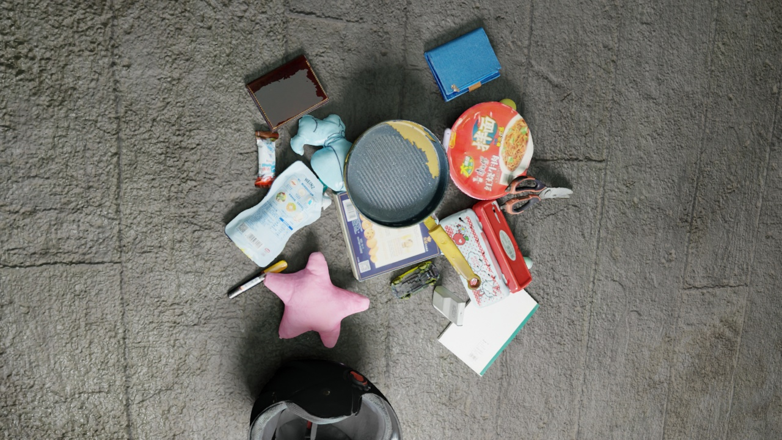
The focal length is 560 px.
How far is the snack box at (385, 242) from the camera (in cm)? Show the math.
Edges: (341, 192), (369, 278)
Actual size across the view ~ 17.9 cm
Size in pixels = sqrt((369 - 341)**2 + (278 - 192)**2) = 90 px
Distance = focal length * actual size / size in pixels = 560 * 17.9 / 90 = 111.4 cm
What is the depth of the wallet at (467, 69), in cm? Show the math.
Edges: (434, 78), (494, 50)
Actual size across the view ~ 12.9 cm
Size in pixels = sqrt((494 - 434)**2 + (78 - 50)**2) = 66 px
Distance = focal length * actual size / size in pixels = 560 * 12.9 / 66 = 109.5 cm
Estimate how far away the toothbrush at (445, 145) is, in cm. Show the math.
Edges: (448, 128), (435, 222)
Actual size across the view ~ 18.3 cm
Size in pixels = sqrt((448 - 435)**2 + (222 - 128)**2) = 95 px
Distance = focal length * actual size / size in pixels = 560 * 18.3 / 95 = 107.9 cm
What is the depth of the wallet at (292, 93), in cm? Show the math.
Edges: (258, 108), (316, 77)
Actual size across the view ~ 11.9 cm
Size in pixels = sqrt((316 - 258)**2 + (108 - 77)**2) = 66 px
Distance = focal length * actual size / size in pixels = 560 * 11.9 / 66 = 101.0 cm
